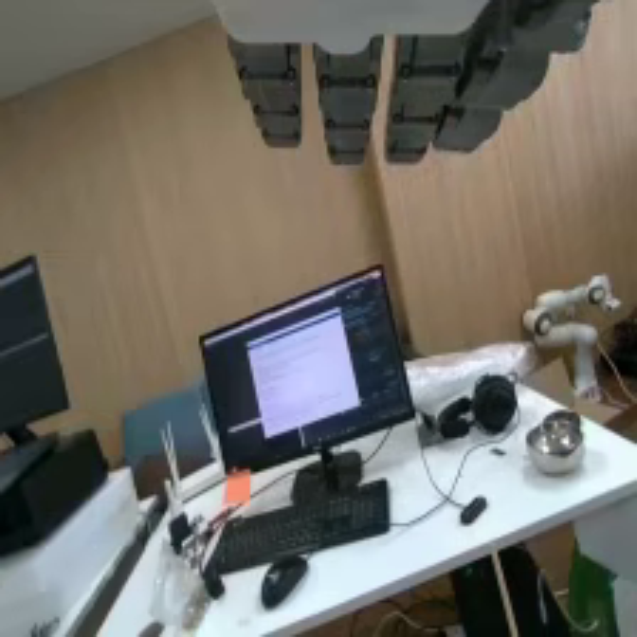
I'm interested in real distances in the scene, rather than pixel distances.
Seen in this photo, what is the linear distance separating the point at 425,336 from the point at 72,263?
2.481 metres

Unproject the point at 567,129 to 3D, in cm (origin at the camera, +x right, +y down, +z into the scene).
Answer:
(175.8, -101.5, 277.4)

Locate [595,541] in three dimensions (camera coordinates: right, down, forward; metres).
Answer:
(0.542, 0.337, 0.767)

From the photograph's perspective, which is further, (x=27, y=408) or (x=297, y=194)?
(x=297, y=194)

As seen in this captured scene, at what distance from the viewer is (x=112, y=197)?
8.953 feet

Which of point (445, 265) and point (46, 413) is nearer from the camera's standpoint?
point (46, 413)

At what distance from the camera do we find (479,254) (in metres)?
2.535

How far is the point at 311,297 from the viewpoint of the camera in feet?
3.567

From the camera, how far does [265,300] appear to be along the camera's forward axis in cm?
279.0

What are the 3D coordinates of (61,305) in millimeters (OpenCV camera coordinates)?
(-1864, -60, 2756)

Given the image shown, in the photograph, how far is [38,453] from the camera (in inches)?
40.95

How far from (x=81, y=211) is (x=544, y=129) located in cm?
332.3

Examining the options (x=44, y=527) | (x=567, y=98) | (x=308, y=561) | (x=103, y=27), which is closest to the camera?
(x=308, y=561)

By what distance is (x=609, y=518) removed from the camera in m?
0.749

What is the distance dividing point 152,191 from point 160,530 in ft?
6.746

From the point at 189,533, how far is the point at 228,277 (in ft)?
6.062

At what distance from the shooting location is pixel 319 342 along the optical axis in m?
1.081

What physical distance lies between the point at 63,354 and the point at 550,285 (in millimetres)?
3528

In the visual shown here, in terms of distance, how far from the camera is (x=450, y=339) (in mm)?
2546

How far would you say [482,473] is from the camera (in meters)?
0.896

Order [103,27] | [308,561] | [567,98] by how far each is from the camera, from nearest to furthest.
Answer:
[308,561] → [103,27] → [567,98]

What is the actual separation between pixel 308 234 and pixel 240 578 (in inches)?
83.55

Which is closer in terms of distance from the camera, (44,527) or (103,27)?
(44,527)
